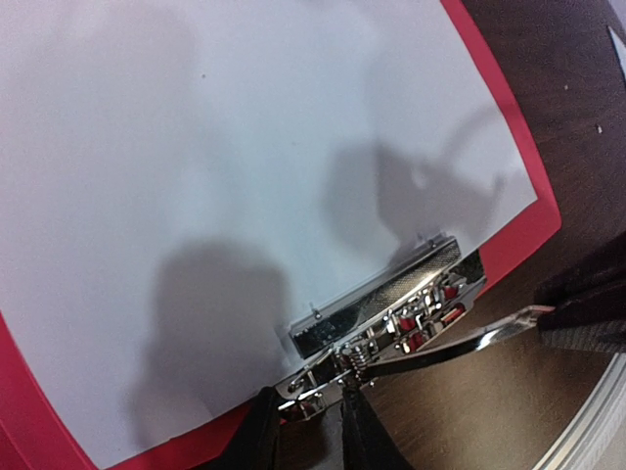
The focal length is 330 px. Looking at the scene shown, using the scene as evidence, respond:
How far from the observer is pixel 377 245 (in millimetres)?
109

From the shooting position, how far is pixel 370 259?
4.23 inches

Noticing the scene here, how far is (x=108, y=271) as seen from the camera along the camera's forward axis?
80 mm

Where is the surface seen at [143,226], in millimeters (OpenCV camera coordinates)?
(-46, -1, 84)

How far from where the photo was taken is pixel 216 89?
94 millimetres

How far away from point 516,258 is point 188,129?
146mm

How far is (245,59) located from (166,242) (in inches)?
2.47

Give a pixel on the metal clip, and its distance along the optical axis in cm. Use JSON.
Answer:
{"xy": [391, 305], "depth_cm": 10.7}

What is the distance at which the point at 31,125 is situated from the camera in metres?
0.073

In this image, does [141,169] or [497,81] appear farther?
[497,81]

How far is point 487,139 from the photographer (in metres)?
0.133

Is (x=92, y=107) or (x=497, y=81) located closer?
(x=92, y=107)

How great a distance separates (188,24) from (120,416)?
0.410 feet

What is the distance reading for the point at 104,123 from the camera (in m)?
0.081

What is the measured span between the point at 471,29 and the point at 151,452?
0.746 feet

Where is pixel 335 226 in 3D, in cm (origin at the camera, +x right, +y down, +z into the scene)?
(0.8, -0.1, 10.4)

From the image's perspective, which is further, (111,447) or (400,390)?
(400,390)

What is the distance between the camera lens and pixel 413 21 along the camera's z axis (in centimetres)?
12.4
